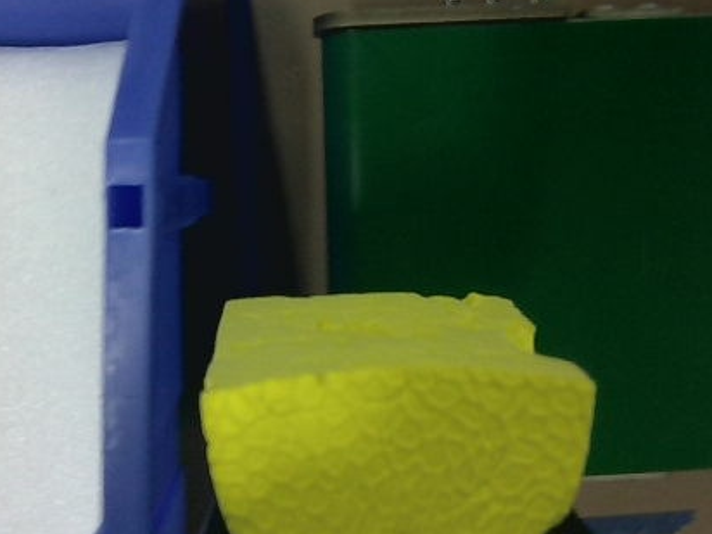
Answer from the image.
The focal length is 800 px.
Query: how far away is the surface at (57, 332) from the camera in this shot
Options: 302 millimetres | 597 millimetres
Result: 302 millimetres
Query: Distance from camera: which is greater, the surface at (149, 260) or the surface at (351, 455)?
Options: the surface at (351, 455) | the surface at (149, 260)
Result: the surface at (149, 260)
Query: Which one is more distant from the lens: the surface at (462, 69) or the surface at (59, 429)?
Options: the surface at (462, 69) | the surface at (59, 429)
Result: the surface at (59, 429)
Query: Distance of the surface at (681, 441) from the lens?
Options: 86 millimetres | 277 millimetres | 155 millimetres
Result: 277 millimetres
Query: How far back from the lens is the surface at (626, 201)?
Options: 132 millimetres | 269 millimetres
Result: 269 millimetres
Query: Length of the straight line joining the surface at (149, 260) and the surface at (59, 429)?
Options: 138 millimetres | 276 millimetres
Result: 138 millimetres
